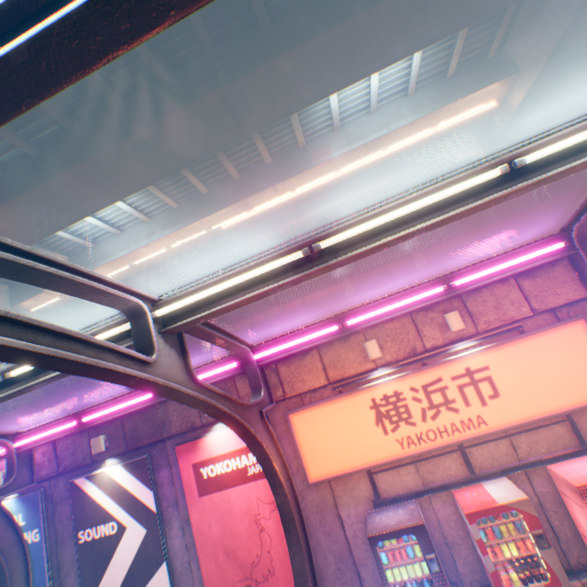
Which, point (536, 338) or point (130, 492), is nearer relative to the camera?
point (536, 338)

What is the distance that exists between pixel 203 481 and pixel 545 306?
29.8 feet

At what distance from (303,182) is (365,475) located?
1253 centimetres

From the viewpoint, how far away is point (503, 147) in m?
16.4

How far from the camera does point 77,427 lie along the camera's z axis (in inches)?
300

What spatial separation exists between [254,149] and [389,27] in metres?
6.88

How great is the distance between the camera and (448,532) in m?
6.18

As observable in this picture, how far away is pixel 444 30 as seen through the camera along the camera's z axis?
9445 millimetres

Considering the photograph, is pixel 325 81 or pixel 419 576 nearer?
pixel 419 576

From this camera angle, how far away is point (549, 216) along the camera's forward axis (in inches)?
269

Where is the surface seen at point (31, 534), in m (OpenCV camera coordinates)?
(-7.42, 6.82, 8.31)

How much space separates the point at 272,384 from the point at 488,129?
17263 millimetres

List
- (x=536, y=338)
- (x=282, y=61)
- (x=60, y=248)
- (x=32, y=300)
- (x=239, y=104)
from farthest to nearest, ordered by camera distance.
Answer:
(x=32, y=300) > (x=60, y=248) > (x=239, y=104) > (x=282, y=61) > (x=536, y=338)

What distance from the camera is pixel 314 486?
6.96 meters

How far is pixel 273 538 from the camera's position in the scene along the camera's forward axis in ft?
22.4

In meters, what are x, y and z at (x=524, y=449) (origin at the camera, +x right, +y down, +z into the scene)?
(4.81, 3.26, 6.12)

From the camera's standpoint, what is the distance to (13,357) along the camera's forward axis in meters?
2.32

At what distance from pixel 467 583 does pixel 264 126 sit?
44.7ft

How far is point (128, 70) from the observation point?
8.98 m

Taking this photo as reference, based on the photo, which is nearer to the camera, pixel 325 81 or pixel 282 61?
pixel 282 61

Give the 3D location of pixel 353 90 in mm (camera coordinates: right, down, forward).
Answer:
(2509, -8485, 12258)

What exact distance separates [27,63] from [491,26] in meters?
16.9

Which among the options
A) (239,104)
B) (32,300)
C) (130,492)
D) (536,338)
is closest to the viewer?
(536,338)
